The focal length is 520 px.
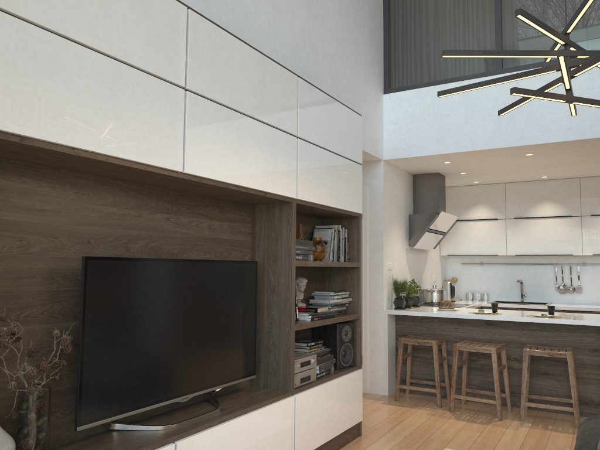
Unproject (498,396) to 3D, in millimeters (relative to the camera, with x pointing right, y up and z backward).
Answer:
(1683, -1454, -4409)

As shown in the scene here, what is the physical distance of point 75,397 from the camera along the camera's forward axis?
2.21 metres

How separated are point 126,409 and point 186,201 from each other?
1.11m

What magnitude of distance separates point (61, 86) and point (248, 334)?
1753mm

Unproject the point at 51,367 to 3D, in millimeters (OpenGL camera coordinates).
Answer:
(-1016, -584, -2127)

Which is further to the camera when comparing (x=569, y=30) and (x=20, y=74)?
(x=569, y=30)

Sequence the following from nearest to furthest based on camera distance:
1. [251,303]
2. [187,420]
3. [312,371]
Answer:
[187,420], [251,303], [312,371]

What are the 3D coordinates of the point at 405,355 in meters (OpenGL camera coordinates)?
(1.05, -1.29, -5.14)

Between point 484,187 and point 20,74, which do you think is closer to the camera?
point 20,74

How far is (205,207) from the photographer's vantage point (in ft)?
9.76

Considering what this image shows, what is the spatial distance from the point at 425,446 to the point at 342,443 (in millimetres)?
597

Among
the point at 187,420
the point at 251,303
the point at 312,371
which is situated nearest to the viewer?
the point at 187,420

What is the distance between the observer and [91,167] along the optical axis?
2.13 meters

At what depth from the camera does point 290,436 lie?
306 centimetres

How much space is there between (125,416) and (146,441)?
0.50 feet

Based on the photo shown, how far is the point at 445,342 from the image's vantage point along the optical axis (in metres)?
5.11

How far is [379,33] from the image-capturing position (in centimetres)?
546

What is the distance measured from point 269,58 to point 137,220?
1.23 meters

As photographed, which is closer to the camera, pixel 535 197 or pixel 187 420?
pixel 187 420

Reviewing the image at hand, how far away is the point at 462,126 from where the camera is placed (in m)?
5.03

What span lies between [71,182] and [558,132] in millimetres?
4083

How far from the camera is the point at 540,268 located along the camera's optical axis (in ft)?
22.2

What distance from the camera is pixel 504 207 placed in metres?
6.75
